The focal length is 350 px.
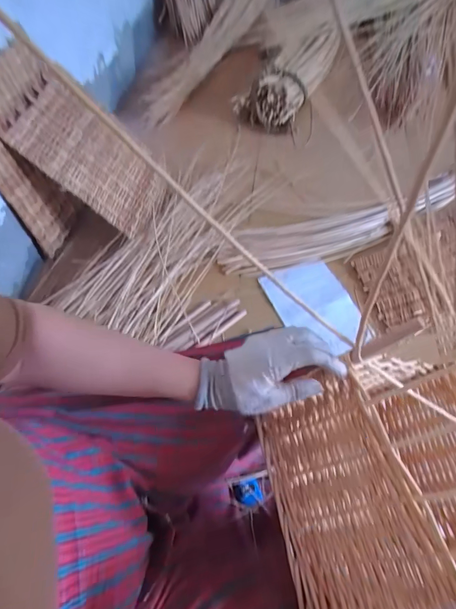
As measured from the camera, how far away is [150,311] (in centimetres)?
95.7

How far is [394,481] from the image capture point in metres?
0.352

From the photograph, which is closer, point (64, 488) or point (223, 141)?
point (64, 488)

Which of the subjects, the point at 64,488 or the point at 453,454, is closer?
the point at 64,488

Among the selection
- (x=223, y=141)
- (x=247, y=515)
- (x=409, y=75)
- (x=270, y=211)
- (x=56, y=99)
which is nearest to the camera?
(x=247, y=515)

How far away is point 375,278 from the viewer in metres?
1.029

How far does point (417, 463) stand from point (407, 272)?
61.5 cm

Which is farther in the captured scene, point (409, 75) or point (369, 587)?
point (409, 75)

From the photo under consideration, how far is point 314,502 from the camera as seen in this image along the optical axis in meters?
0.423

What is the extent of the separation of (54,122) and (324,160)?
84.6 centimetres

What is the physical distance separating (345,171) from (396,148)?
0.288 metres

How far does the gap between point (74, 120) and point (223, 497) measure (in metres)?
0.997

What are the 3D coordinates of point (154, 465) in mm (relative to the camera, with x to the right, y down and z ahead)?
(-94, 208, 457)

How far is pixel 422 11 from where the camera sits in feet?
5.433

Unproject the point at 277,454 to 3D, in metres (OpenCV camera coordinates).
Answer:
(0.070, 0.207, 0.477)

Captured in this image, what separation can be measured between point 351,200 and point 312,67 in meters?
0.668

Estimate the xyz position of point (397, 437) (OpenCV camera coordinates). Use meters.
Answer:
(0.314, 0.245, 0.627)

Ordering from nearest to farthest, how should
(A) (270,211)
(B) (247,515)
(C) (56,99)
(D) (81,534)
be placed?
(D) (81,534) → (B) (247,515) → (C) (56,99) → (A) (270,211)

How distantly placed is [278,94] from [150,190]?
644 millimetres

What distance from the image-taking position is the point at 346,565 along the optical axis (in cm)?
38.0

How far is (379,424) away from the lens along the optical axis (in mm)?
377

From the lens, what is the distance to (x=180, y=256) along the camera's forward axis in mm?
1048

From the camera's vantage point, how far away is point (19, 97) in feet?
2.791
